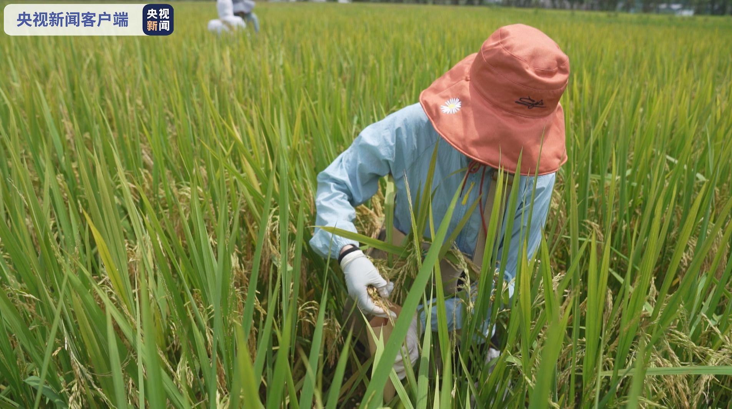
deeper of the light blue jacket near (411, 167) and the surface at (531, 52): the light blue jacket near (411, 167)
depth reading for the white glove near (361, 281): 1.2 m
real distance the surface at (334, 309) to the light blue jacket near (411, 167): 0.4 m
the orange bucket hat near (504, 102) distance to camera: 1.2 m
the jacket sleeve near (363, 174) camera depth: 1.4 m
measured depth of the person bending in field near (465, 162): 1.4 m
